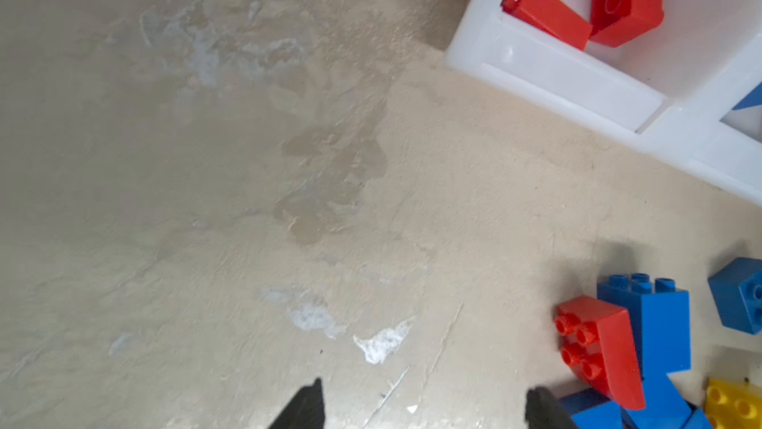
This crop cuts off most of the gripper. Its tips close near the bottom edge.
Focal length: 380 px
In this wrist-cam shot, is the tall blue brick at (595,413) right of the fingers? Yes
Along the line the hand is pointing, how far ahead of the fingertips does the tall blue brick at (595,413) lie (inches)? 2.7 in from the fingertips.
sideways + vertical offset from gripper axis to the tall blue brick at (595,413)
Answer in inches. Move 3.5 in right and 3.9 in down.
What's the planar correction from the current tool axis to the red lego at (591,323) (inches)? Shift 3.2 in right and 1.9 in down.
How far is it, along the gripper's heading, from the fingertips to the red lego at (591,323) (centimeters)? 7.8 cm ahead.
